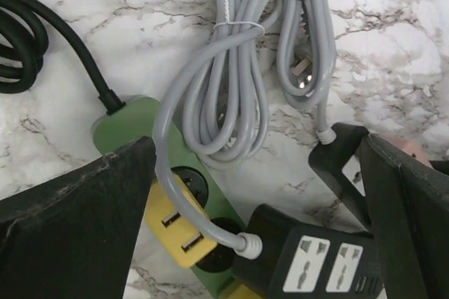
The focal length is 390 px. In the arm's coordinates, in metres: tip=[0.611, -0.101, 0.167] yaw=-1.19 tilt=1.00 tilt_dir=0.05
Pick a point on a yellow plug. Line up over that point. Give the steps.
Yellow plug: at (184, 241)
Where the gripper would land: (188, 133)
Offset right in the image ≈ -0.012 m
Offset up in the image ≈ -0.054 m
Image right, in the arm's axes = (cos(yaw), sin(yaw)) = (cos(-1.19), sin(-1.19)) = (0.372, -0.928)
Image up, in the arm's axes = (-sin(yaw), cos(yaw)) = (0.928, 0.372)
Move = offset right × image right + offset up × image up = -0.012 × (0.372, -0.928) + (-0.054) × (0.928, 0.372) = (-0.055, -0.009) m
Goal = tip + move = (0.611, -0.101) + (-0.055, -0.009) = (0.556, -0.110) m
Length of the move = √((-0.055)² + (-0.009)²) = 0.056 m
Lined up to begin with (within 0.02 m)? 0.056 ≥ 0.02, so no
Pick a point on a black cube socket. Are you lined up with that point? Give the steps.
Black cube socket: at (314, 264)
Where the gripper would land: (188, 133)
Offset right in the image ≈ 0.072 m
Offset up in the image ≈ -0.083 m
Image right, in the arm's axes = (cos(yaw), sin(yaw)) = (cos(-1.19), sin(-1.19)) = (0.372, -0.928)
Image up, in the arm's axes = (-sin(yaw), cos(yaw)) = (0.928, 0.372)
Move = offset right × image right + offset up × image up = 0.072 × (0.372, -0.928) + (-0.083) × (0.928, 0.372) = (-0.050, -0.098) m
Goal = tip + move = (0.611, -0.101) + (-0.050, -0.098) = (0.561, -0.199) m
Length of the move = √((-0.050)² + (-0.098)²) = 0.110 m
Lined up (within 0.02 m)? 0.110 ≥ 0.02, so no
